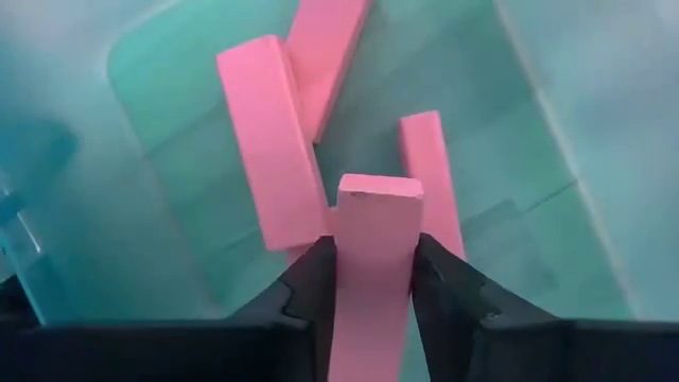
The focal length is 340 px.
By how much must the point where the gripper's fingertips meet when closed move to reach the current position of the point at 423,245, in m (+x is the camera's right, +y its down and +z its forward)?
(0.013, -0.005, -0.013)

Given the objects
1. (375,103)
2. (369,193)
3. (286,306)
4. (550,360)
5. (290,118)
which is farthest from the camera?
(375,103)

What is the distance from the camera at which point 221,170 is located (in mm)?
163

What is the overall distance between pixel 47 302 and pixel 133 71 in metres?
0.110

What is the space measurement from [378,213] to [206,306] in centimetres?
11.9

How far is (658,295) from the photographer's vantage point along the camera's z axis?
0.148 m

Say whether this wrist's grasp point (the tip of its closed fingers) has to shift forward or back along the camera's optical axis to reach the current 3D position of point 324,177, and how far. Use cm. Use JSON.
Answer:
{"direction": "forward", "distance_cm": 4.8}

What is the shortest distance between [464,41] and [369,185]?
93mm

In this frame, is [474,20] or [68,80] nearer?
[474,20]

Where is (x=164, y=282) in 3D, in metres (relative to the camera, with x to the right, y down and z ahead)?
(-0.088, 0.044, 0.170)

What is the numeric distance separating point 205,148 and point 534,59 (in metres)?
0.152

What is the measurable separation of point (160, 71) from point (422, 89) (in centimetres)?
12.3

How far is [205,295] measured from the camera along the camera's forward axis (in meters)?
0.169

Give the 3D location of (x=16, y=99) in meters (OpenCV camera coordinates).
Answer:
(-0.164, -0.048, 0.172)

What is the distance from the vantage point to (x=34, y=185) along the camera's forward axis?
17.4cm

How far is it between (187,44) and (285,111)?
0.238ft

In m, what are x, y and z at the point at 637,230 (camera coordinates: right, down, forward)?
(0.127, 0.016, 0.147)

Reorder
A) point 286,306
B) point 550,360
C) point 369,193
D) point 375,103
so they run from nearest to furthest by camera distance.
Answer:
point 550,360 → point 286,306 → point 369,193 → point 375,103

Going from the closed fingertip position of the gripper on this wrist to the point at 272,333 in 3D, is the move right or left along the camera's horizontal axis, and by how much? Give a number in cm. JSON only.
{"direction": "left", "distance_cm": 1.8}

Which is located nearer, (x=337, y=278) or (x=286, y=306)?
(x=286, y=306)

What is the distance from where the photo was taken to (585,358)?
37 mm

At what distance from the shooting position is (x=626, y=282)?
149 mm

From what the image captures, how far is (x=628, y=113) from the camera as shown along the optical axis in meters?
0.143

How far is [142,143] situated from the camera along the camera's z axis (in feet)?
0.546

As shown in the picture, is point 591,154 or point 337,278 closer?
point 337,278

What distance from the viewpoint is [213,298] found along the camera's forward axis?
0.552 ft

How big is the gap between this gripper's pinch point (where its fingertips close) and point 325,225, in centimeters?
2.7
